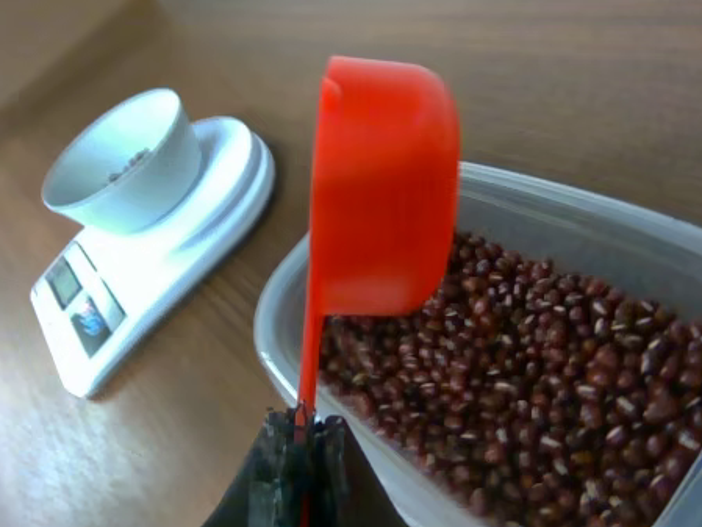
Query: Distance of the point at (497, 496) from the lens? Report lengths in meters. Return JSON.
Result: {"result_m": 0.167}
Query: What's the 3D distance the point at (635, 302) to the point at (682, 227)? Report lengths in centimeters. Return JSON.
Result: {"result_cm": 3.1}
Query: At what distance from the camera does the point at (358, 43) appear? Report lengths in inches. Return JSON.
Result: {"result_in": 19.2}
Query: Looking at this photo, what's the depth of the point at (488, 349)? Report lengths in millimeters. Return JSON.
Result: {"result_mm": 194}
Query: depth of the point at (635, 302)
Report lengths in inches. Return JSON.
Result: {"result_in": 7.2}
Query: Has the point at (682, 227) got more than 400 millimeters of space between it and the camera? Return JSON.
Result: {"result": false}
